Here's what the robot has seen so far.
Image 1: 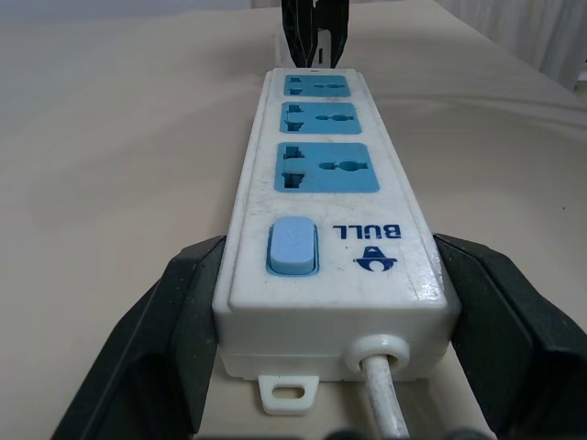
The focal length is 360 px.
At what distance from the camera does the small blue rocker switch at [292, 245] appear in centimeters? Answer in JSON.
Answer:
{"result_cm": 8.8}
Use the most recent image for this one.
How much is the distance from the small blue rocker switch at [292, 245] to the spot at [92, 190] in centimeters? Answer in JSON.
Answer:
{"result_cm": 13.8}
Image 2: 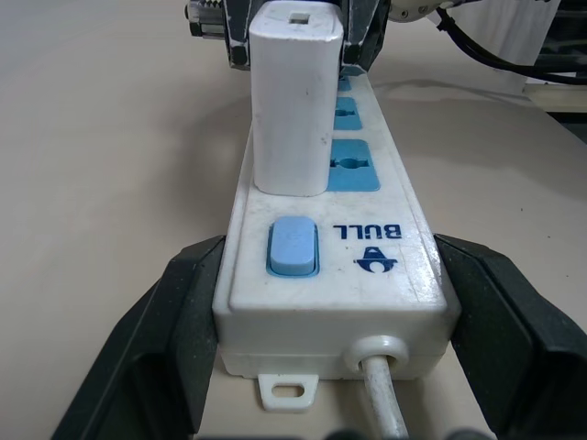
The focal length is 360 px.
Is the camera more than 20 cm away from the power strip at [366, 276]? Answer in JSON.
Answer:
{"result": false}
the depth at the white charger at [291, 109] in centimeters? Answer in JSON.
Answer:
{"result_cm": 9.2}
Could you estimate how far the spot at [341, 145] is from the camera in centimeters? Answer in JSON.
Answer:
{"result_cm": 13.3}
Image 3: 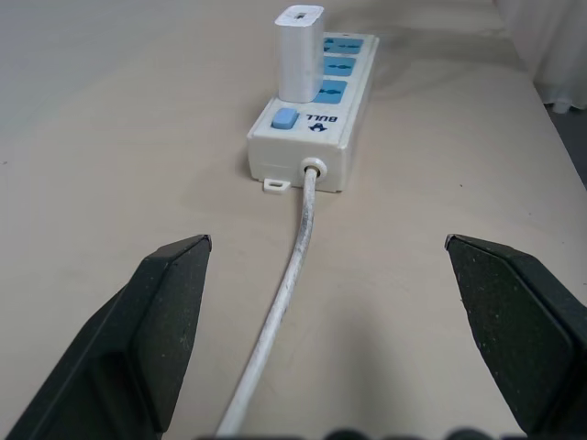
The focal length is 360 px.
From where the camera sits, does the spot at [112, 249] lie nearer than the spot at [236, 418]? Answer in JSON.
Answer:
{"result": false}
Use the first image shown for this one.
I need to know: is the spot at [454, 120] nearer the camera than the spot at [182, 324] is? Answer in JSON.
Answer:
{"result": false}
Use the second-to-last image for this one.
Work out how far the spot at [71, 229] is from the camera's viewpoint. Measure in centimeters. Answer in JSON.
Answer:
{"result_cm": 14.2}
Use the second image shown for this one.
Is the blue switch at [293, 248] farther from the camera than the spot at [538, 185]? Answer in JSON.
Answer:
{"result": false}
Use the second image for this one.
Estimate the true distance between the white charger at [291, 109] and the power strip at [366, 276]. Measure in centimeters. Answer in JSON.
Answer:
{"result_cm": 4.6}
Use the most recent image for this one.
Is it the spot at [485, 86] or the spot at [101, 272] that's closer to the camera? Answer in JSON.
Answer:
{"result": "spot at [101, 272]"}
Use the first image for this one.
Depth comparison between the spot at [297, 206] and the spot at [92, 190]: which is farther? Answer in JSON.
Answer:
{"result": "spot at [92, 190]"}
